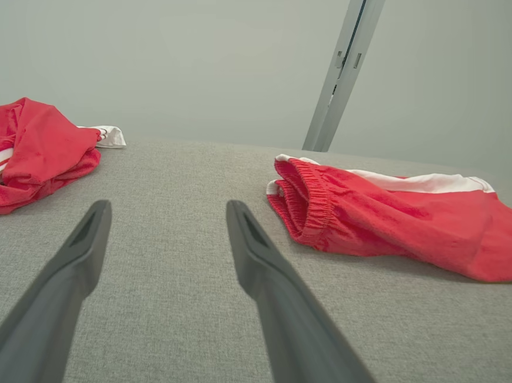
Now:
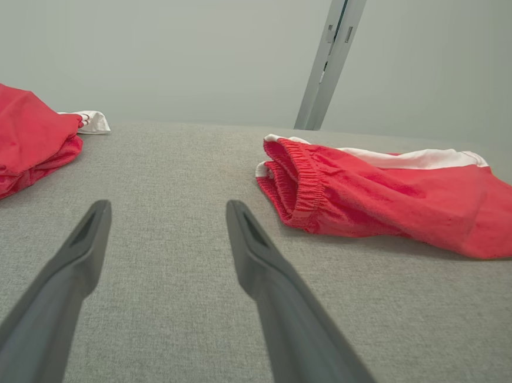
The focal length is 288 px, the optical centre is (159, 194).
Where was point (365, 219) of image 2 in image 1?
[373, 239]
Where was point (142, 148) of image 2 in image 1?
[156, 163]
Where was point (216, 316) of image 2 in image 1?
[227, 326]
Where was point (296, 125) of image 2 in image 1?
[304, 146]
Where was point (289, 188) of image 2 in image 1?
[299, 206]
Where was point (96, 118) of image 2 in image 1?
[113, 133]
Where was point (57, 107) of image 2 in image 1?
[76, 121]
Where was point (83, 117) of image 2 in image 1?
[101, 131]
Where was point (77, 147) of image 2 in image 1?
[95, 160]
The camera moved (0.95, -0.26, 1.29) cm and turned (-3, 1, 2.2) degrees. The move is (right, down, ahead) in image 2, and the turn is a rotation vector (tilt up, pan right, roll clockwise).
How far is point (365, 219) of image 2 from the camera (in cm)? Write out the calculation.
Same point in image 1: (373, 239)
Lens distortion: small
Corrected for the turn = (373, 239) rotated by (3, -1, -2.2) degrees = (365, 215)
Shift in y = 215 − 219 = -4 px, too small to triangulate
Estimated depth ≈ 23.2 cm
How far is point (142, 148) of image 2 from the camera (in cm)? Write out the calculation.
Same point in image 1: (156, 163)
Lens distortion: small
Corrected for the turn = (156, 163) rotated by (3, -1, -2.2) degrees = (149, 148)
Shift in x = 149 − 142 = 7 px, too small to triangulate
Estimated depth ≈ 38.3 cm
